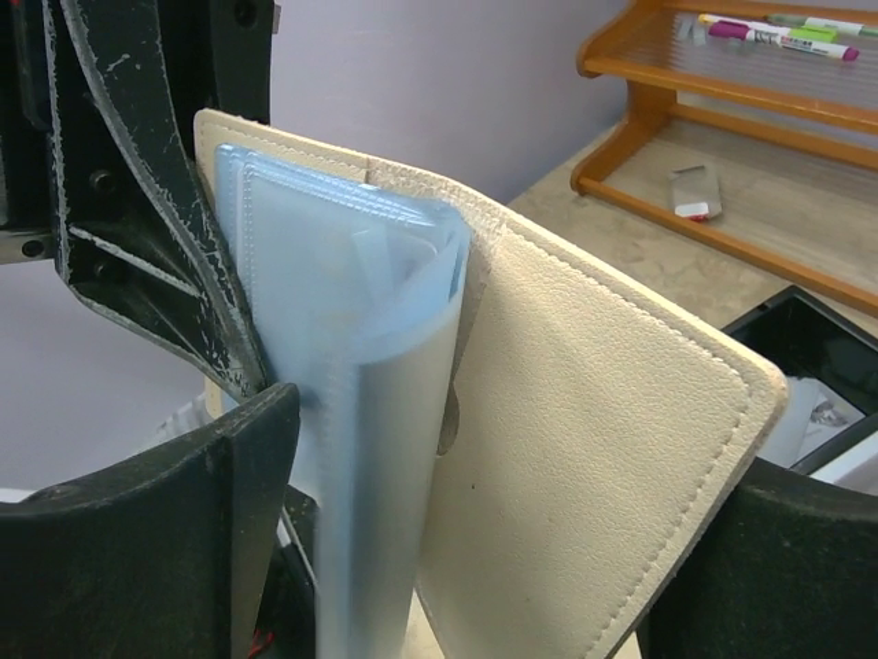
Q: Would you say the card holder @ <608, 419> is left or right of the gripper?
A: right
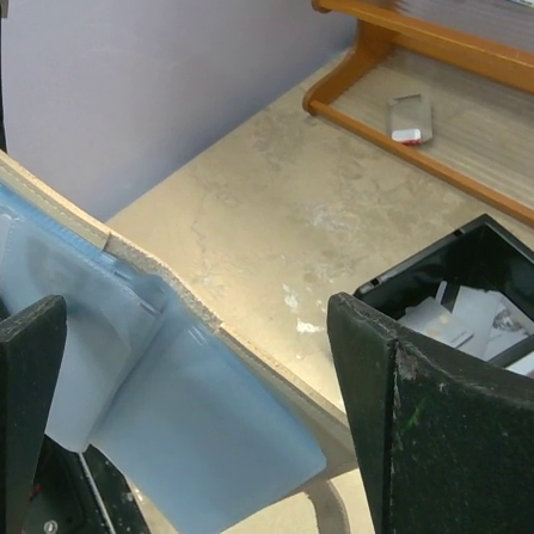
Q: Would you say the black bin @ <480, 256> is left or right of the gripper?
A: right
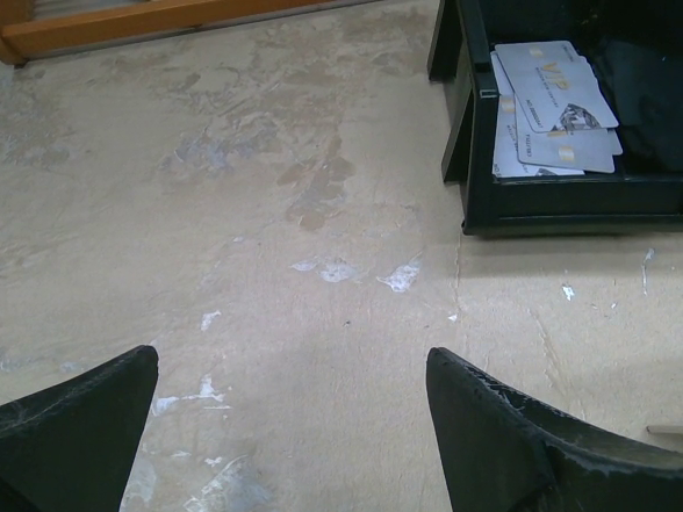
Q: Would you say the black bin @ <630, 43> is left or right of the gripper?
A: right
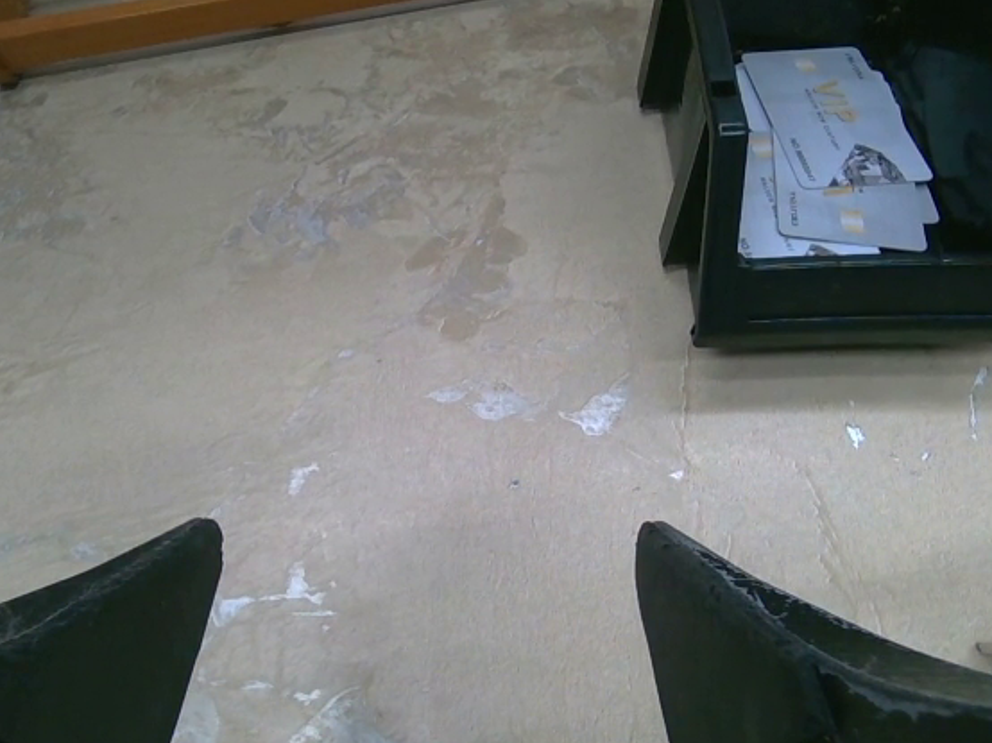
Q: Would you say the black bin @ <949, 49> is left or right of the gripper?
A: right
